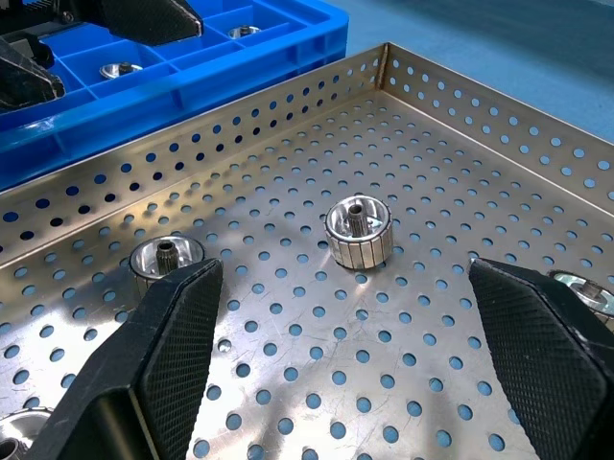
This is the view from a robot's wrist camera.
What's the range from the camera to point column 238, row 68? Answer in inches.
about 9.5 inches
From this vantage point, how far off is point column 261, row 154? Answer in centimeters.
about 26.5 centimeters
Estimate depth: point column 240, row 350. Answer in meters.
about 0.171 meters
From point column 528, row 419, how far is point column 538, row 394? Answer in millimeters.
about 7 millimeters
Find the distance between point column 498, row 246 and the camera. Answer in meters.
about 0.212 meters
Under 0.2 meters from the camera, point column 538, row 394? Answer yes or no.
yes
